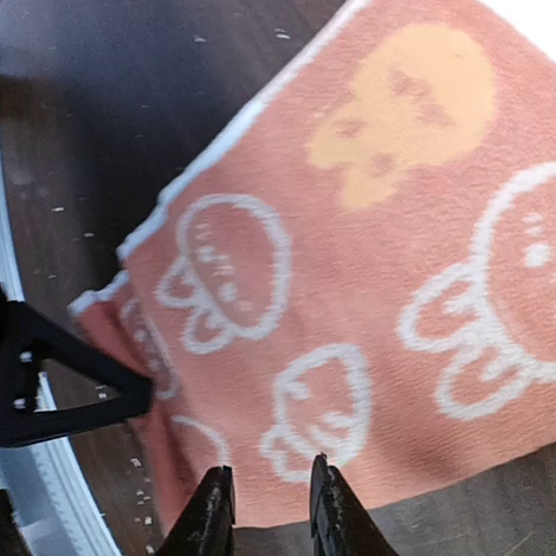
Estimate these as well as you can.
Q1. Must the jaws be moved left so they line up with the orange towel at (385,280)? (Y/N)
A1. N

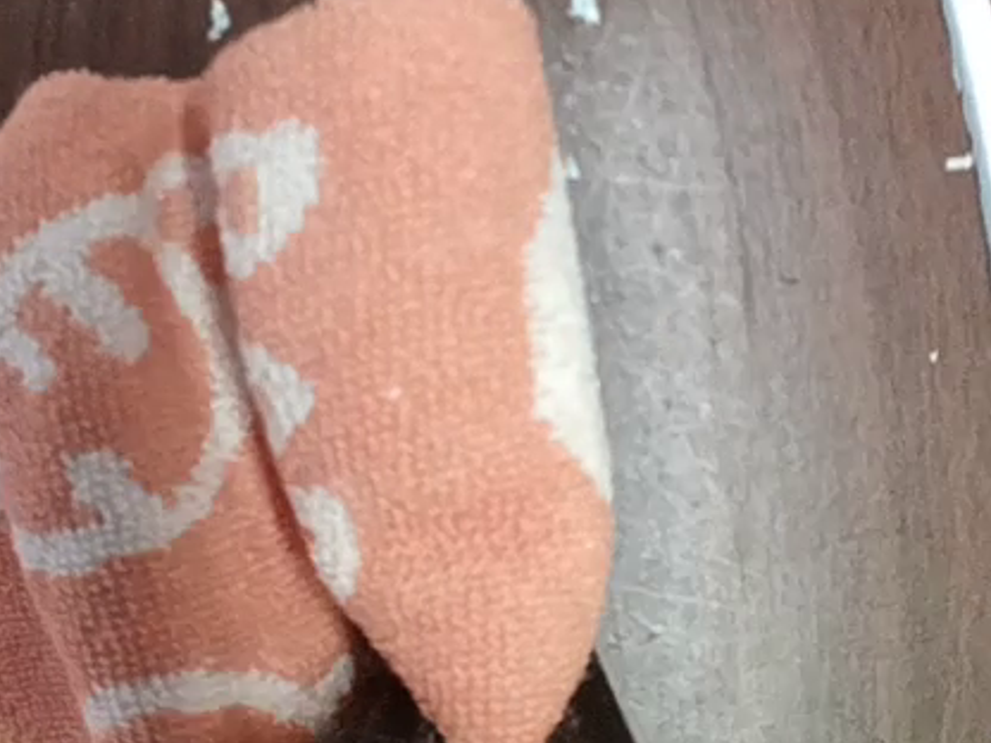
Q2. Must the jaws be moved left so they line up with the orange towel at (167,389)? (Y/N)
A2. Y

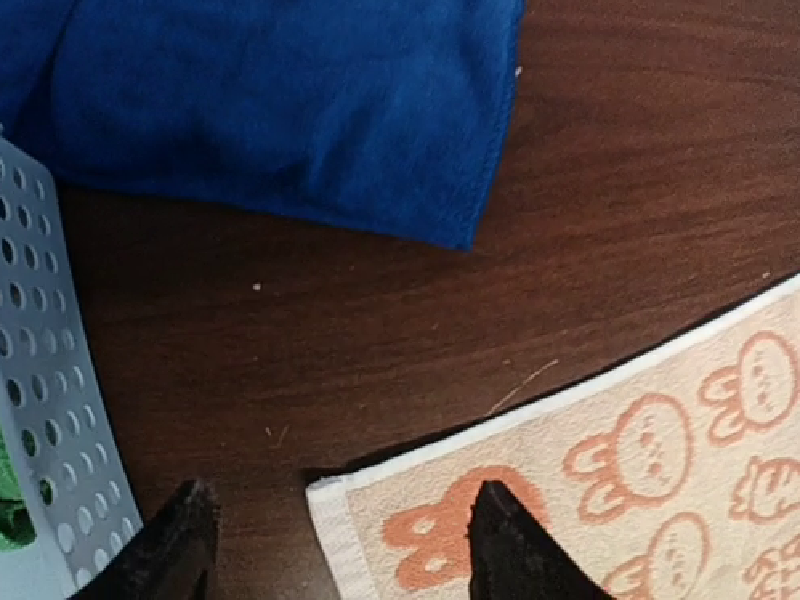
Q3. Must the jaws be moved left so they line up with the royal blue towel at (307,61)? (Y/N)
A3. Y

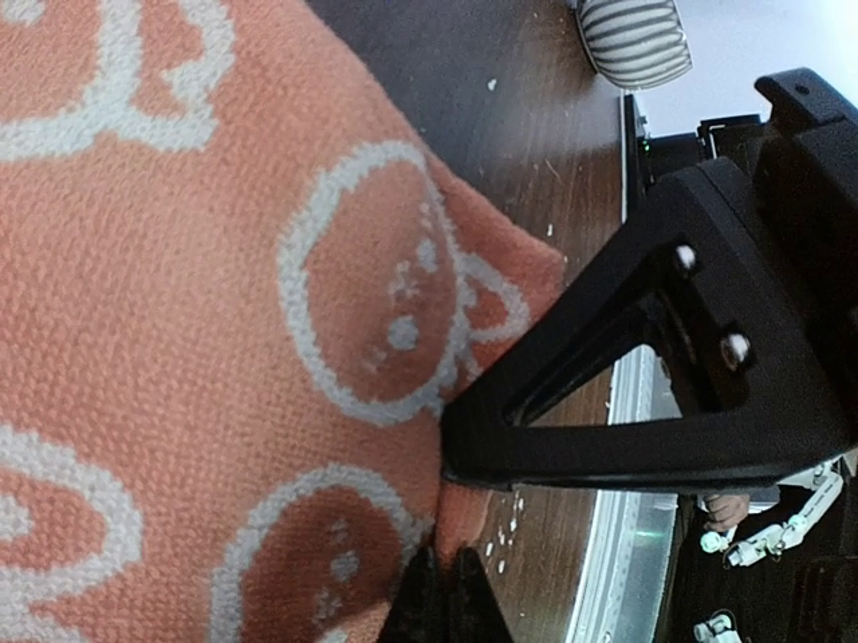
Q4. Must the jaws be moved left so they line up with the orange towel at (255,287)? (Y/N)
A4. Y

